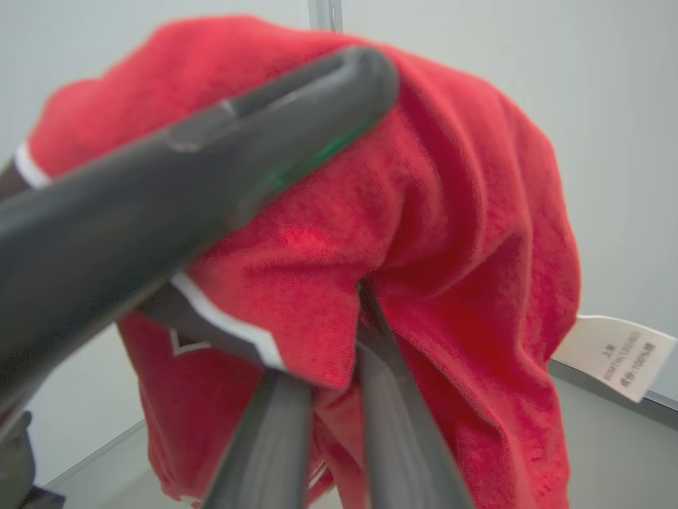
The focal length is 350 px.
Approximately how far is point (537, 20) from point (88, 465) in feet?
3.69

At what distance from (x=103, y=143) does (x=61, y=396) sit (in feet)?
2.27

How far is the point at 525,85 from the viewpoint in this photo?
59.8 cm

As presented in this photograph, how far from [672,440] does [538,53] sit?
29.06 inches

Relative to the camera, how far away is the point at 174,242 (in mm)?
59

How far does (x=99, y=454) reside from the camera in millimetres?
657

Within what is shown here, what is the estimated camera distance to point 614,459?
24.21 inches

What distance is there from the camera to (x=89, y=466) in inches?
24.87

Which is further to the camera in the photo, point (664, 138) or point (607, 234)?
point (607, 234)

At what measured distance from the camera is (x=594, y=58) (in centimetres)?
52.3

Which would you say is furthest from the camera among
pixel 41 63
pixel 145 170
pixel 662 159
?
pixel 662 159

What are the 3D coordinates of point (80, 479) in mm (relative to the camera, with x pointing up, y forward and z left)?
(-424, 609, 485)

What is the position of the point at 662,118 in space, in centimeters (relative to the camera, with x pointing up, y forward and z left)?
(19.6, 49.6, -46.5)

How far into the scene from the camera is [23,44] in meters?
0.38

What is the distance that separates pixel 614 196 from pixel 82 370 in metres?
0.94

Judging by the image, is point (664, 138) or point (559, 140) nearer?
point (664, 138)

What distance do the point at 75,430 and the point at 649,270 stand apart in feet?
3.35

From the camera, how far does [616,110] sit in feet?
1.74

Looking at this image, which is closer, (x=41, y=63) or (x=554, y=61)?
(x=41, y=63)

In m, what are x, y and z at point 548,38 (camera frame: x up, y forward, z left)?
(0.344, 0.551, -0.333)

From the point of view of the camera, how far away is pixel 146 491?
0.60 m

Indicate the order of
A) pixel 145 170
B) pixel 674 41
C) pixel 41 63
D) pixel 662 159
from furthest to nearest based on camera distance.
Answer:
pixel 662 159 → pixel 674 41 → pixel 41 63 → pixel 145 170

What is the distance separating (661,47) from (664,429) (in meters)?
0.67
